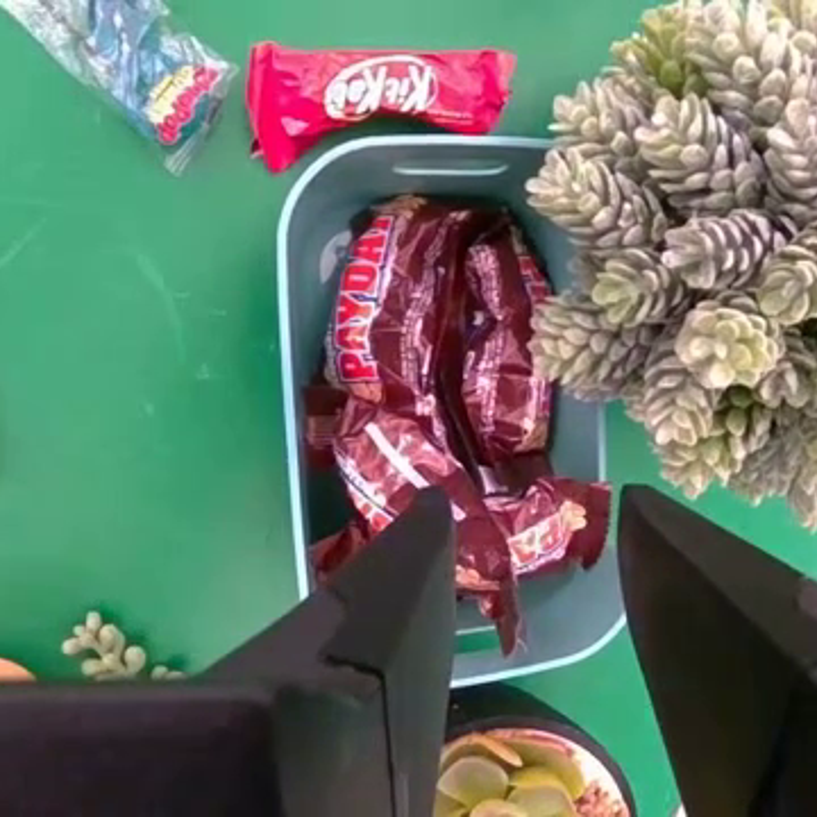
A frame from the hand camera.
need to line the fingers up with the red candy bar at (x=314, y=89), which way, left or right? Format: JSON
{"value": "left"}
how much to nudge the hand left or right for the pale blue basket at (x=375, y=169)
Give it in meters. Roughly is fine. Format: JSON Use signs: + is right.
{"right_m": -0.04}
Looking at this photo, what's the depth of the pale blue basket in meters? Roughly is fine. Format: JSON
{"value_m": 0.21}
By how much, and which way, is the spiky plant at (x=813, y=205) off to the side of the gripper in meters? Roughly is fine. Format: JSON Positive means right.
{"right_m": 0.07}
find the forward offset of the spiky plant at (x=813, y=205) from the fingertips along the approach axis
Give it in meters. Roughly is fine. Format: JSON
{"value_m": 0.07}
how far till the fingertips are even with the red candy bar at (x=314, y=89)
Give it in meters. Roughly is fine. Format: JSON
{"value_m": 0.15}
